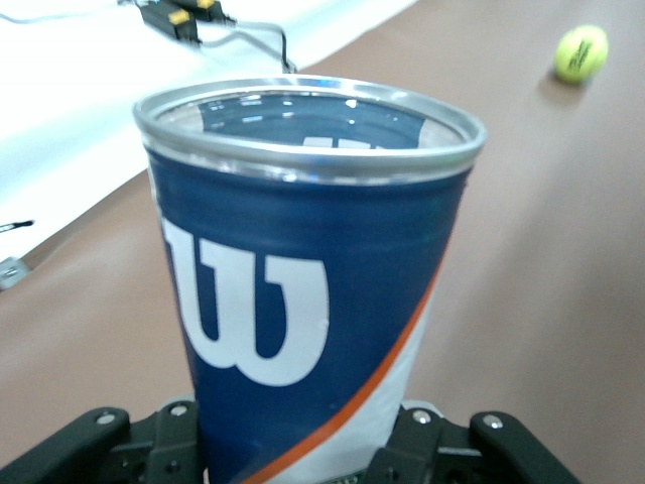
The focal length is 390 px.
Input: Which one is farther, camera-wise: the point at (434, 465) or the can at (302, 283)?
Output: The point at (434, 465).
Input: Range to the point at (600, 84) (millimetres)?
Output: About 608mm.
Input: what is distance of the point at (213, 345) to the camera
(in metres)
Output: About 0.086m.
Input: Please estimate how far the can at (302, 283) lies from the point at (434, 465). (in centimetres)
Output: About 6.7cm.
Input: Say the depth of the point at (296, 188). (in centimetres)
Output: About 6.6cm.
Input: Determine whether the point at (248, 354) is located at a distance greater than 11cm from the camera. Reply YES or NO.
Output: NO.
